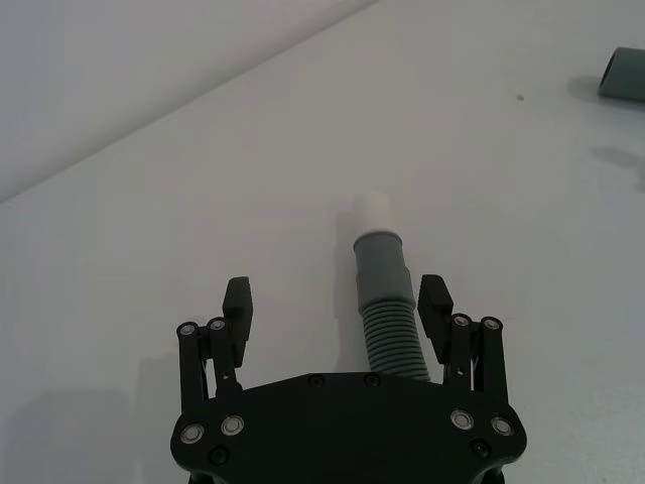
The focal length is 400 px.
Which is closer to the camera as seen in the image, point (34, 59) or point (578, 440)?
point (578, 440)

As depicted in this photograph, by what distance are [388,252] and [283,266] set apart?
0.071 meters

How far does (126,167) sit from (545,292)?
291 mm

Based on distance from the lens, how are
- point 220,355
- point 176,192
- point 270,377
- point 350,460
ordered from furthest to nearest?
point 176,192 → point 270,377 → point 220,355 → point 350,460

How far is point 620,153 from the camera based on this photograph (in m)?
0.241

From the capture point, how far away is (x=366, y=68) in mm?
318

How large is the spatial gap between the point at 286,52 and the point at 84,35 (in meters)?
0.154

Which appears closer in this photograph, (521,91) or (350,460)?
(350,460)

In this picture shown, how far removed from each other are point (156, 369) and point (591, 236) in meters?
0.247

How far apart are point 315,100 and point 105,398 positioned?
24.3 centimetres

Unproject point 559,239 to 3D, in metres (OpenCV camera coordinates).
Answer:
(0.131, -0.002, 0.217)

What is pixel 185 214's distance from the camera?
265mm

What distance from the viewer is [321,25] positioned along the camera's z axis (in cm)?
35.8

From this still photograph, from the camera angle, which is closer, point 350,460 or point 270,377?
point 350,460

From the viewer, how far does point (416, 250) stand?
8.84 inches

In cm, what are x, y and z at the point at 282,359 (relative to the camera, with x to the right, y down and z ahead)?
(-2.0, 6.0, 20.6)

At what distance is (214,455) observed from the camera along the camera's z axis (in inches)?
3.86

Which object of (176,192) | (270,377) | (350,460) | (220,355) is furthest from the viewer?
(176,192)

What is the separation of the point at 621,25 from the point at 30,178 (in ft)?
1.539

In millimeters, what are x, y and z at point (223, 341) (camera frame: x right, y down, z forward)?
(-35, 35, 142)

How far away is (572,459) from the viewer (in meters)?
0.162

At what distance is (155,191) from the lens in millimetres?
280

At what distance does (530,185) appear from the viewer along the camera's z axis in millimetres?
238
